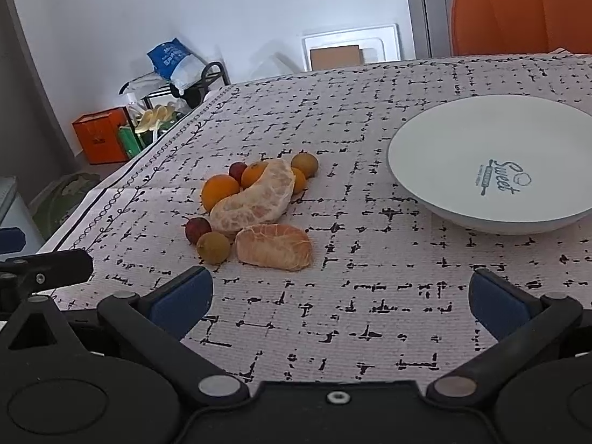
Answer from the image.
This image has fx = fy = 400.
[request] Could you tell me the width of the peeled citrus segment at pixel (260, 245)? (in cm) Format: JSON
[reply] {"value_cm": 3.4}
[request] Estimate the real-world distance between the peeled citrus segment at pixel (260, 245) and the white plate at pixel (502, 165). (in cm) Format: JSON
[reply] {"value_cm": 22.3}
